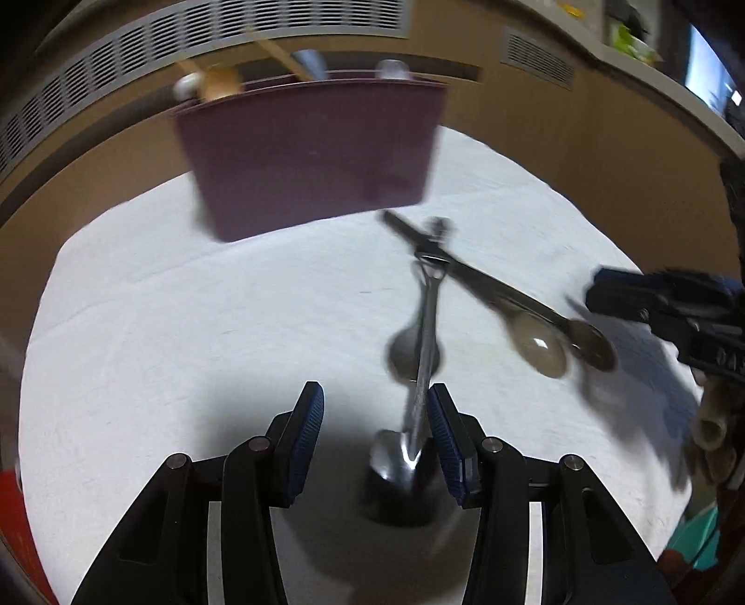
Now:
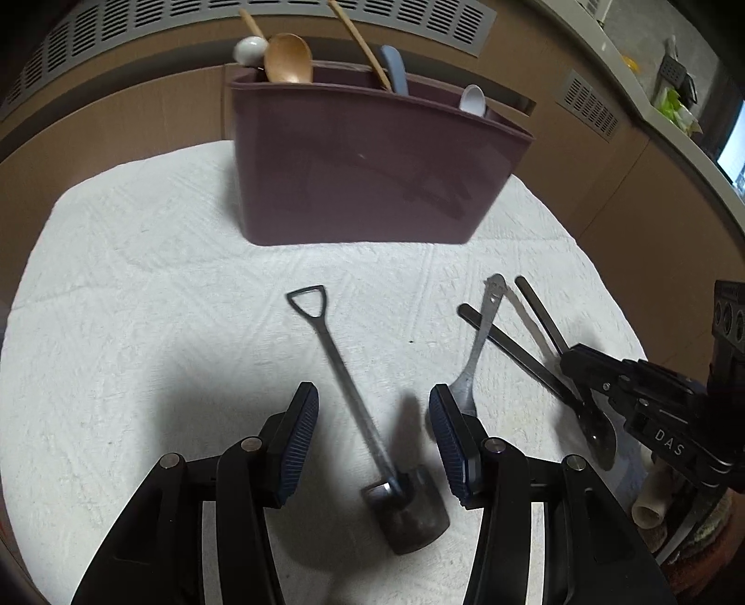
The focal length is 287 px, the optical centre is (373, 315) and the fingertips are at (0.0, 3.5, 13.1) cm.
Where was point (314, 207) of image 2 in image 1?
[264, 198]
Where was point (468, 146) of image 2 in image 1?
[387, 109]
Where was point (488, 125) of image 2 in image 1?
[395, 86]
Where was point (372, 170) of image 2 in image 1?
[305, 154]
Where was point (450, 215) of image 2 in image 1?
[395, 179]
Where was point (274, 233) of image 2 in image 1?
[238, 229]
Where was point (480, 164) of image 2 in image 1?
[404, 123]
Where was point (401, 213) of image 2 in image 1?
[344, 186]
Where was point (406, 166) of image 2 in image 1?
[334, 143]
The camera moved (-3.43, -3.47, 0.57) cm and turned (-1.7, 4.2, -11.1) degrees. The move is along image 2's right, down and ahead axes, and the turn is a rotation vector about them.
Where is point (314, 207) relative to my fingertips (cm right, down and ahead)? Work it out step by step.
Same point in image 1: (264, 198)
Lens distortion: too large to triangulate
Depth ≈ 15.7 cm
Right of the camera ≈ -3.4 cm
Down from the camera ≈ -6.3 cm
Offset = (right, down, depth) - fingertips = (-3.4, -6.3, 15.7) - (0.0, 3.5, 13.1) = (-3.4, -9.8, 2.6) cm
Would the fingertips close on that exact spot? no
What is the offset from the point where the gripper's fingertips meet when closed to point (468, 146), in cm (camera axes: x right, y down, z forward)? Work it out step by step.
Same point in image 1: (387, 109)
Lens distortion: too large to triangulate
Depth ≈ 14.0 cm
Right of the camera ≈ 5.6 cm
Down from the camera ≈ -9.9 cm
Offset = (right, down, depth) - fingertips = (5.6, -9.9, 14.0) - (0.0, 3.5, 13.1) = (5.6, -13.4, 0.9) cm
Would the fingertips close on that exact spot? no
